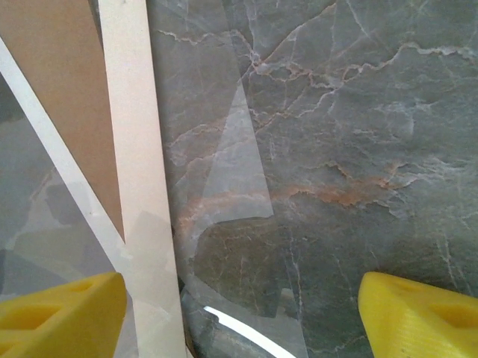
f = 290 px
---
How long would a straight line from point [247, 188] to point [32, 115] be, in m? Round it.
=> 0.12
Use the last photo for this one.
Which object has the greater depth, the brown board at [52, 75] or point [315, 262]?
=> brown board at [52, 75]
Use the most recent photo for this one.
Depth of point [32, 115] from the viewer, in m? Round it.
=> 0.15
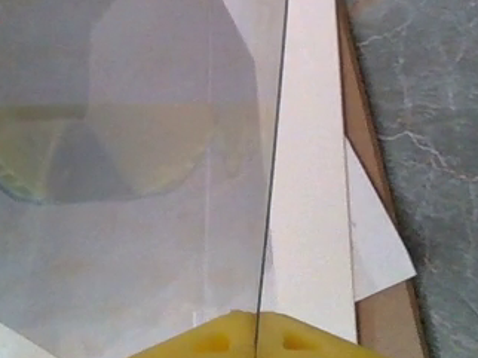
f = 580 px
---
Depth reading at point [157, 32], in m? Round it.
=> 0.17
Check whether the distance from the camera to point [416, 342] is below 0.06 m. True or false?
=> False.
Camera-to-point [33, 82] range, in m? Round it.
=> 0.23
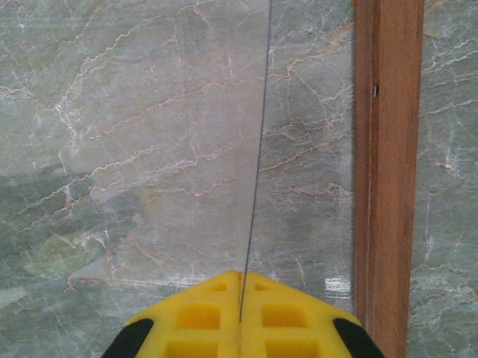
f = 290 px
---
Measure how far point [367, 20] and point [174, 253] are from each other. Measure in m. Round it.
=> 0.14
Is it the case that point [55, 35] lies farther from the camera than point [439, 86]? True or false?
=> True.
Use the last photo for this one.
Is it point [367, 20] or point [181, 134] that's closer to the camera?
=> point [367, 20]
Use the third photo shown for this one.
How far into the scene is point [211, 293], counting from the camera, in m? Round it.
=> 0.08
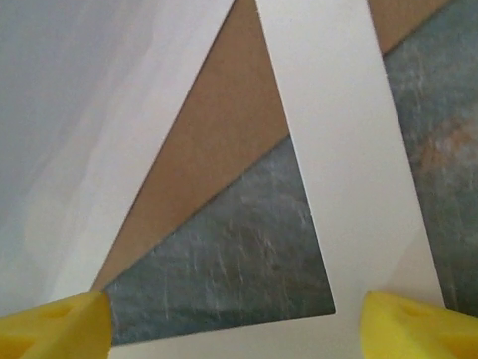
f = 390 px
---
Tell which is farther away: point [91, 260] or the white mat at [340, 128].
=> point [91, 260]
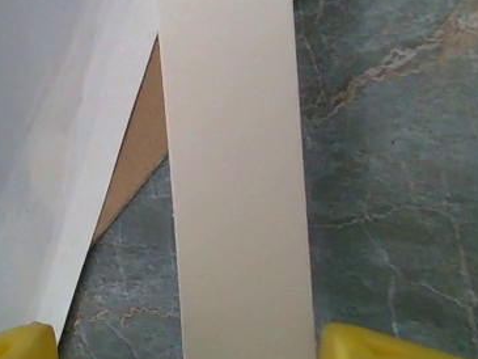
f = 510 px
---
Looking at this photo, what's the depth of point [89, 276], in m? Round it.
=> 0.16
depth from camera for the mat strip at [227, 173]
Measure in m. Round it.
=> 0.09
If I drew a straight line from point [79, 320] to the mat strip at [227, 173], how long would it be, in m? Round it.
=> 0.10
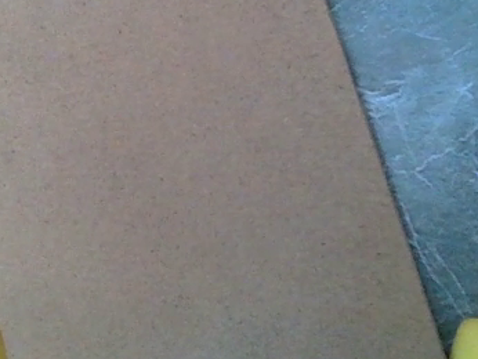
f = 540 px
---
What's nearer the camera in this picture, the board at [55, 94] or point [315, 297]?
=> point [315, 297]
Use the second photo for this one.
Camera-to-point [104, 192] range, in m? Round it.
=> 0.21
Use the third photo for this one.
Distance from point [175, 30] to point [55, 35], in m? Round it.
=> 0.06
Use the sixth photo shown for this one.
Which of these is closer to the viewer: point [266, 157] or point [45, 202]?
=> point [266, 157]
